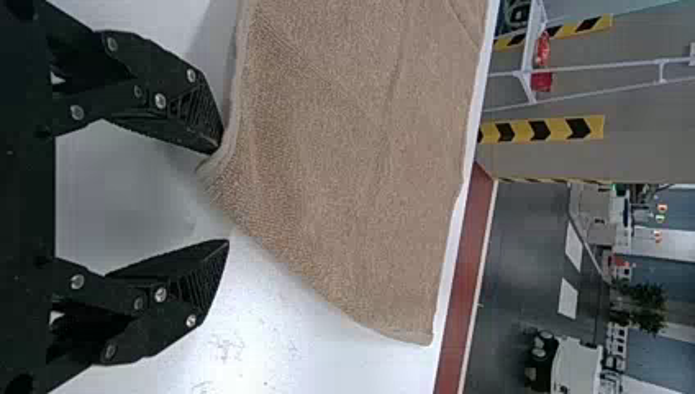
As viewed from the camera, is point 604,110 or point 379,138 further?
point 604,110

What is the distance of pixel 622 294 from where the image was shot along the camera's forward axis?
37.774ft

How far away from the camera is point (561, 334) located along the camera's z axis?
5831mm

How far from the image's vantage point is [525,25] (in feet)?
7.42

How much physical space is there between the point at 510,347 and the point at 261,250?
406.5 centimetres

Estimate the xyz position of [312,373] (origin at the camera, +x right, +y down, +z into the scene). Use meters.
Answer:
(-0.031, 0.138, 0.275)

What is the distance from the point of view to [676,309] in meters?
10.71

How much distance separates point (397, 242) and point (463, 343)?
2600 millimetres

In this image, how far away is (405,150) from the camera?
0.36 m

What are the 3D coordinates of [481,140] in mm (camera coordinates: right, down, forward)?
(803, -345, 2226)

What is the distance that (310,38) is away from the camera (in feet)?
0.83

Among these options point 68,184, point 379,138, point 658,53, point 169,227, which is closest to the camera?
point 68,184

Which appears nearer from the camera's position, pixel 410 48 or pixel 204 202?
pixel 204 202

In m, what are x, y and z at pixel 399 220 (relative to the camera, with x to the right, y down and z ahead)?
(0.046, 0.025, 0.354)

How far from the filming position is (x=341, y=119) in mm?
283

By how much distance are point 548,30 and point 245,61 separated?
8.080 feet

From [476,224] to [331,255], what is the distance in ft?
8.47

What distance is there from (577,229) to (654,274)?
24.059 ft

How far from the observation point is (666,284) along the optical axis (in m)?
10.95

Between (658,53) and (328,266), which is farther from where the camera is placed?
(658,53)

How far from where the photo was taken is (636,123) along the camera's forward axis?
5.611ft

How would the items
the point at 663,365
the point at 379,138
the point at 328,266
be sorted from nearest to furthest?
the point at 328,266 → the point at 379,138 → the point at 663,365

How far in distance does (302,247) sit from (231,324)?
0.07 meters
